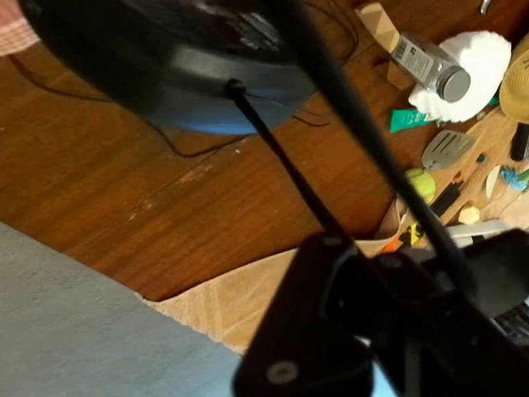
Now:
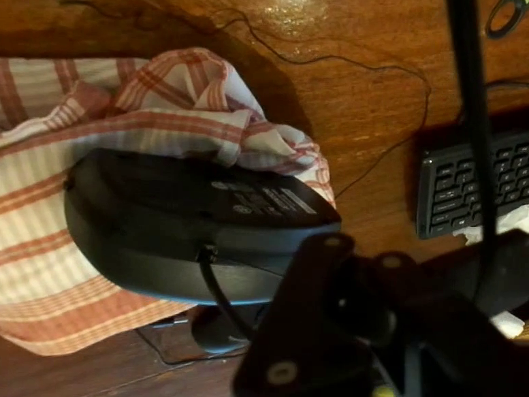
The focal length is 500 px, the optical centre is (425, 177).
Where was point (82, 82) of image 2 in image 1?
out of view
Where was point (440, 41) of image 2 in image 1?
out of view
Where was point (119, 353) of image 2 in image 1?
[129, 147]
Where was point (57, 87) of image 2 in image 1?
out of view
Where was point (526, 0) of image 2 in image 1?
out of view
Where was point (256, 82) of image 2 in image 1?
out of view
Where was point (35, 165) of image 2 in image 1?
out of view
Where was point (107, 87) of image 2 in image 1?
out of view
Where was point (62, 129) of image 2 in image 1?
out of view
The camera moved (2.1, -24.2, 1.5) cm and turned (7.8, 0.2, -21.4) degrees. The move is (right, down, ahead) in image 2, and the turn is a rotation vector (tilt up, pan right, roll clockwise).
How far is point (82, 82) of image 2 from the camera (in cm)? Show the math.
In image 1: out of view, so can't triangulate
Depth by eye ≈ 27.7 cm
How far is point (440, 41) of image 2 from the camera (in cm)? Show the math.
In image 1: out of view, so can't triangulate
Depth by eye ≈ 36.6 cm
